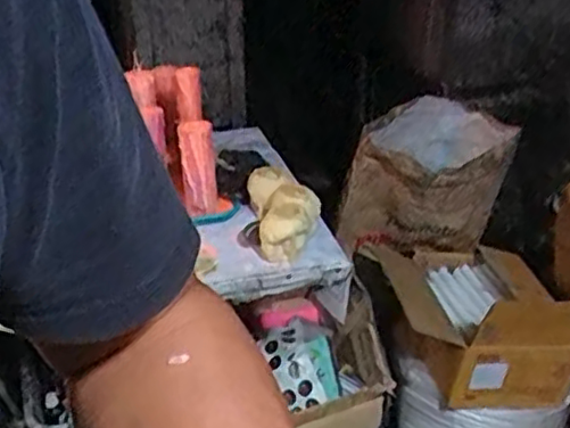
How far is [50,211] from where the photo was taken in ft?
0.80

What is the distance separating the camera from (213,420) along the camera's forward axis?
315mm

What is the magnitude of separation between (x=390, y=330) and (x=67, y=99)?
1346 mm

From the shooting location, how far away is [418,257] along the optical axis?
160.8 centimetres

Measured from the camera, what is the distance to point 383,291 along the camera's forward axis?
1.48 metres

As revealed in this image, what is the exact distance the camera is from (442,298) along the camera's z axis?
5.199ft

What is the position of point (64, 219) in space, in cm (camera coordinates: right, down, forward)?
(-7.7, 0.2, 25.1)

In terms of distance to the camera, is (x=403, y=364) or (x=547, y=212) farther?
(x=547, y=212)

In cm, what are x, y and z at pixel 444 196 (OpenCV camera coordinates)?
(33.6, -3.7, 151.9)

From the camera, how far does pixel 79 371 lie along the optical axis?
0.36m

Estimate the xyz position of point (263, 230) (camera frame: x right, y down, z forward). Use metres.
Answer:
(-0.033, 0.025, 1.103)

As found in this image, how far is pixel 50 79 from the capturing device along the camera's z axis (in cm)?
22.0

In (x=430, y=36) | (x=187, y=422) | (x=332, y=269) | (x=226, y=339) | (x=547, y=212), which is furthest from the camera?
(x=547, y=212)

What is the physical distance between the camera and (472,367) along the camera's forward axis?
4.609 ft

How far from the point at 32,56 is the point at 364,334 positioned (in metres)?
1.36

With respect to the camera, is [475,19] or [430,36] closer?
[430,36]

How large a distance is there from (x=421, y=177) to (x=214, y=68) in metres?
0.51

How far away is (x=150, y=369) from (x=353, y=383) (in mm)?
1247

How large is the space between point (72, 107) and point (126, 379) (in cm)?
15.5

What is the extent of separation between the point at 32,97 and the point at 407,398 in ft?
4.69

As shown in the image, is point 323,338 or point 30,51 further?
point 323,338

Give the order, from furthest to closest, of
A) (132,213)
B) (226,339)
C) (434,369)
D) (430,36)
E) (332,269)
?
(430,36), (434,369), (332,269), (226,339), (132,213)

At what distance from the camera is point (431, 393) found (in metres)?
1.50
